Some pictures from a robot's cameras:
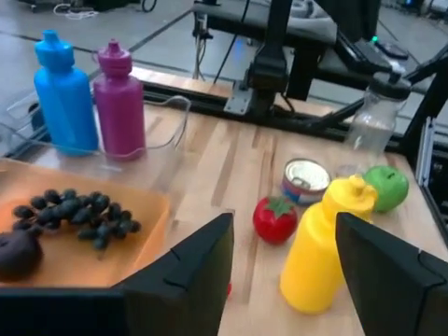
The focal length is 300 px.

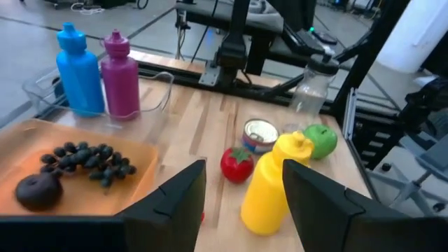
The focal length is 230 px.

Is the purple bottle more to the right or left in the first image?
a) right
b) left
b
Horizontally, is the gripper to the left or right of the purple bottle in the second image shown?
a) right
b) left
a
